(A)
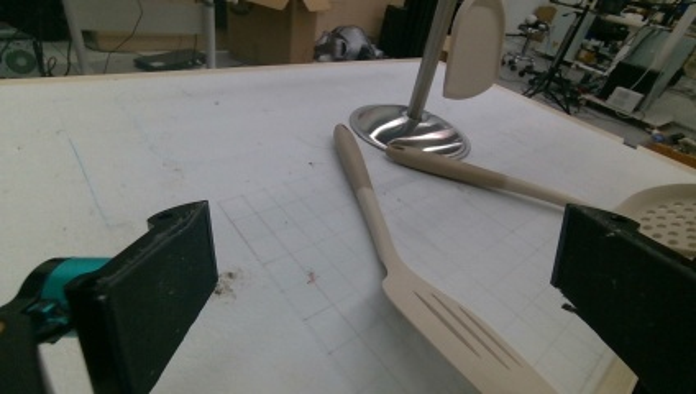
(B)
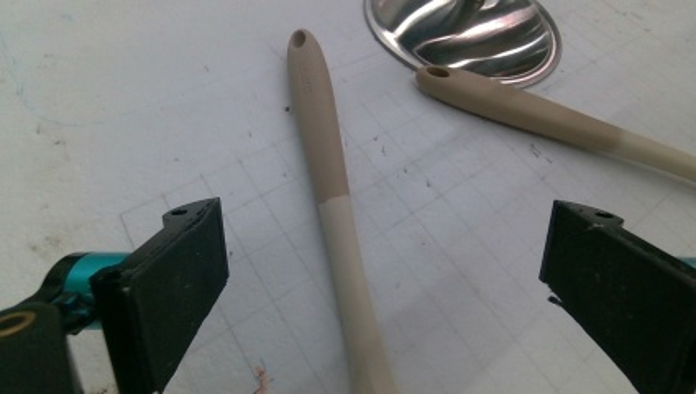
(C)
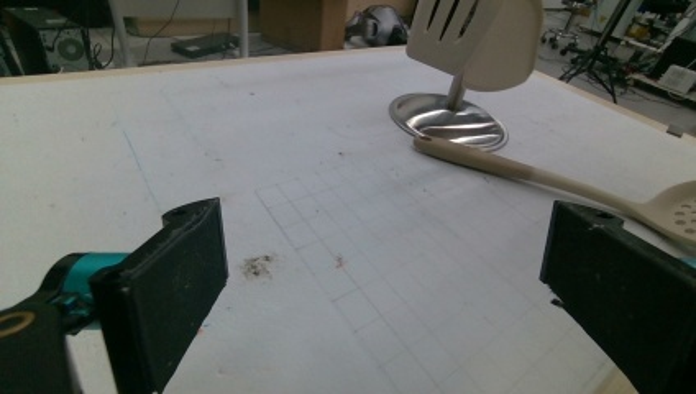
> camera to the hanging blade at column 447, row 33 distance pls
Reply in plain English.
About 31.3 cm from the camera.
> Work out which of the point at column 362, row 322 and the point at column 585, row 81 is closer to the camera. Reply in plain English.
The point at column 362, row 322 sits closer.
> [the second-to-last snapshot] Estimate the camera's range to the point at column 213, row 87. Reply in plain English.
Roughly 20.4 cm.
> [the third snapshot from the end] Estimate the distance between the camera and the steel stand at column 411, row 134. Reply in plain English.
Around 41.4 cm.
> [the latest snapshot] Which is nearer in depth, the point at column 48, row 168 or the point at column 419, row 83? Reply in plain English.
The nearer one is the point at column 48, row 168.
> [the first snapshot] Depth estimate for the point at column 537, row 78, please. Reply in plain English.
327.5 cm, roughly.
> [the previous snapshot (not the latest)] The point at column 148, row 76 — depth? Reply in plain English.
Roughly 20.2 cm.
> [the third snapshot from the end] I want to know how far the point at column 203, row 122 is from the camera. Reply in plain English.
I'd estimate 36.4 cm.
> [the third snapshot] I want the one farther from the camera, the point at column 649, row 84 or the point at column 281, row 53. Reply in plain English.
The point at column 649, row 84 is more distant.
